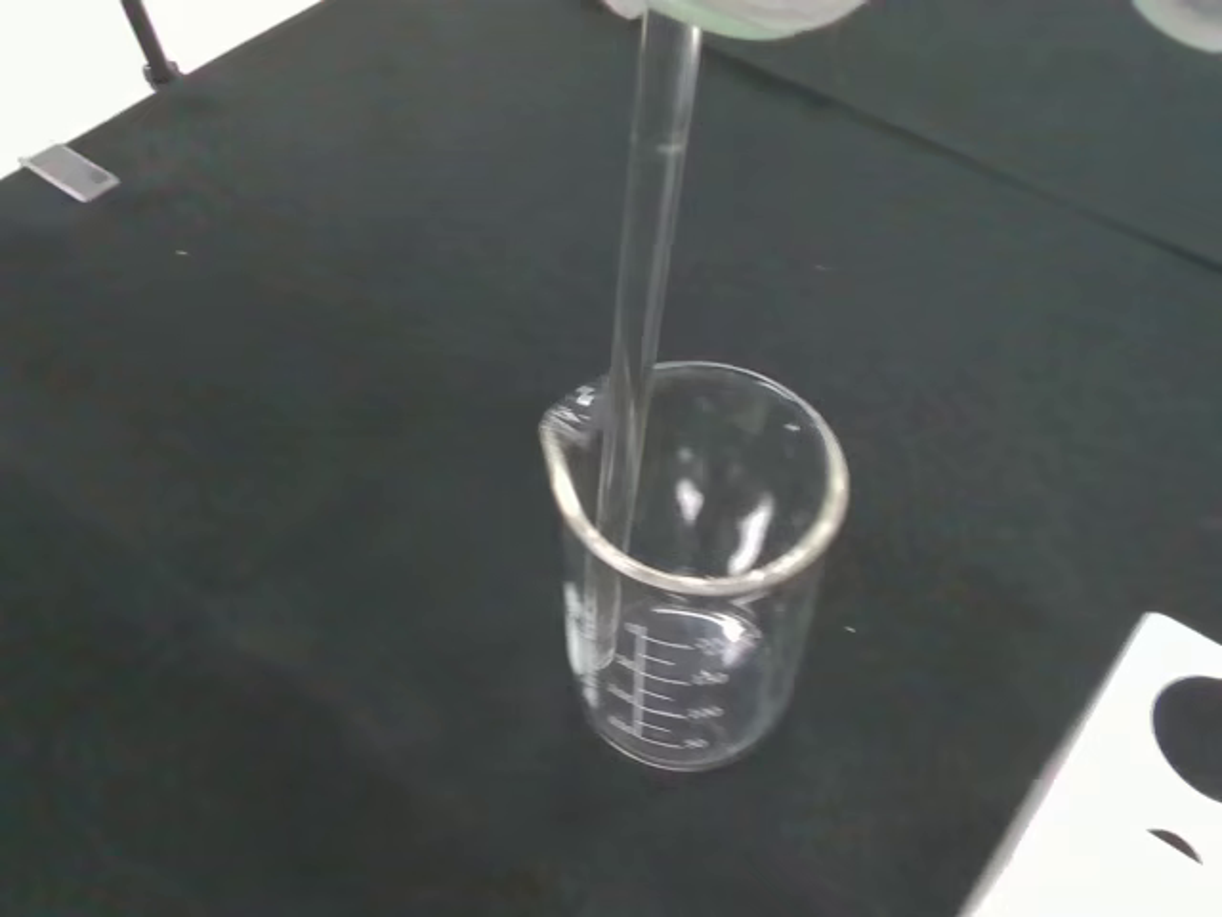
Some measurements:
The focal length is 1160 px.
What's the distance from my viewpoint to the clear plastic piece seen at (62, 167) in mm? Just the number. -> 504
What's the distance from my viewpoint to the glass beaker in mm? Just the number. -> 274
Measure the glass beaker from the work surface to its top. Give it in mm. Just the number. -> 96
